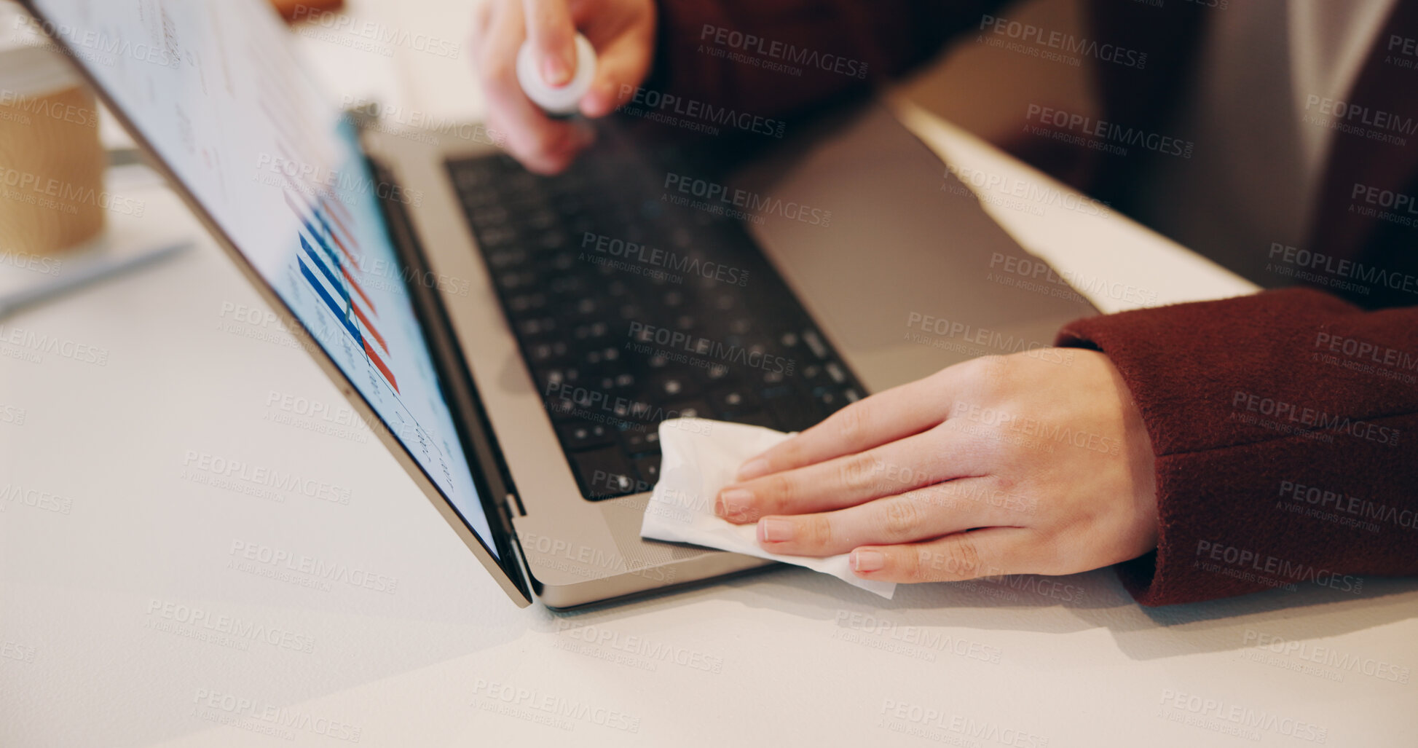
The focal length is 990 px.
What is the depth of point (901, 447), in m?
0.35
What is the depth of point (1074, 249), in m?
0.49
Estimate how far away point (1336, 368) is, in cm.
33.8
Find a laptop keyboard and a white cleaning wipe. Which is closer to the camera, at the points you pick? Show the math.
Laptop keyboard: at (640, 312), depth ≈ 44.6 cm
White cleaning wipe: at (699, 487), depth ≈ 33.6 cm
Comparison: 33.6 < 44.6
Closer to the camera: white cleaning wipe
